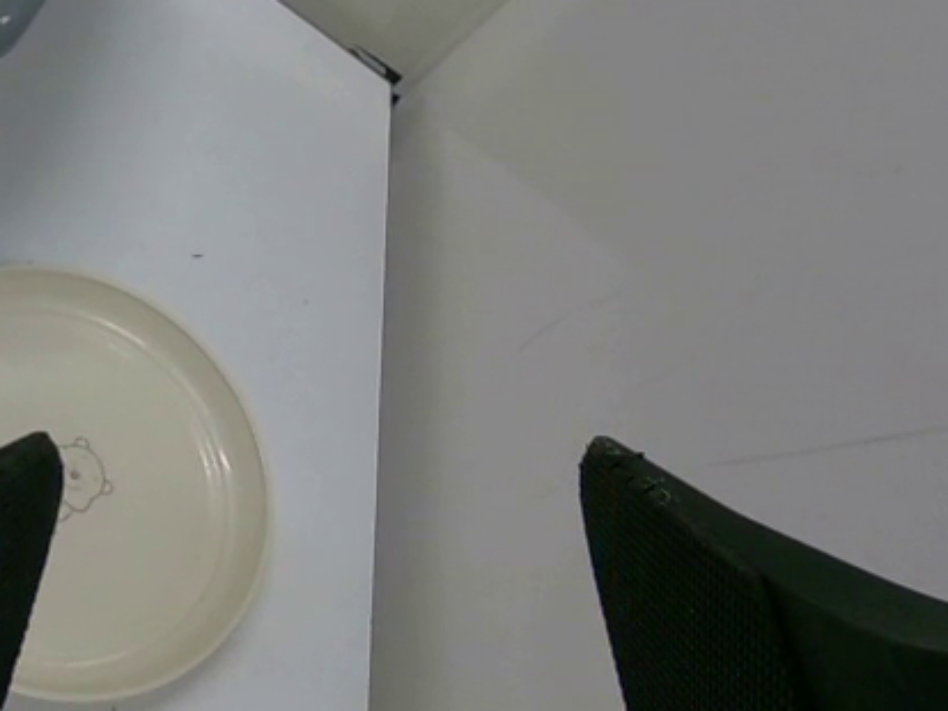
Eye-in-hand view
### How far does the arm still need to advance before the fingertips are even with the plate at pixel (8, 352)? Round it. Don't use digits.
Eighteen centimetres.

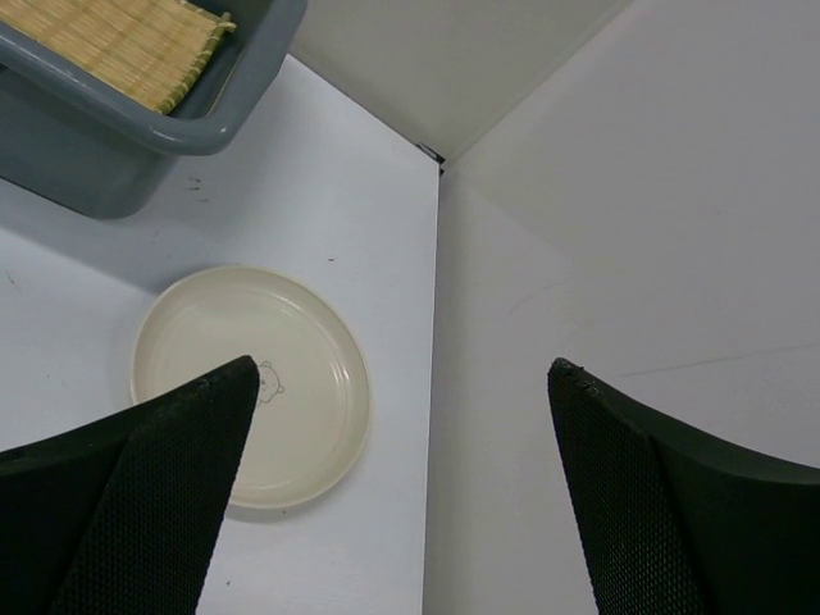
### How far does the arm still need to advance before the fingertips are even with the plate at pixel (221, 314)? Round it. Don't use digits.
Eighteen centimetres.

